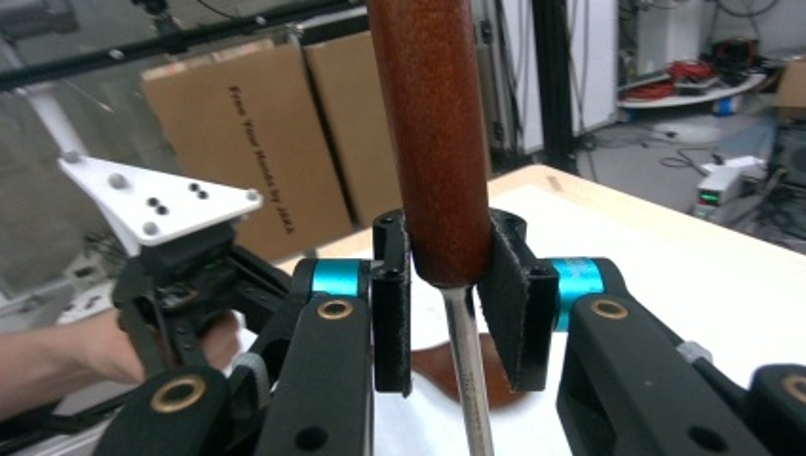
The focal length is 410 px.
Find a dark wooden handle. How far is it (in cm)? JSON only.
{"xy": [421, 27], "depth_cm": 7.8}
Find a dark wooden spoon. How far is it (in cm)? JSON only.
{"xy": [432, 360], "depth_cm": 36.7}
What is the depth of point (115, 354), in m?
0.270
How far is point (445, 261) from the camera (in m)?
0.094
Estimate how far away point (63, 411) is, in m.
1.448
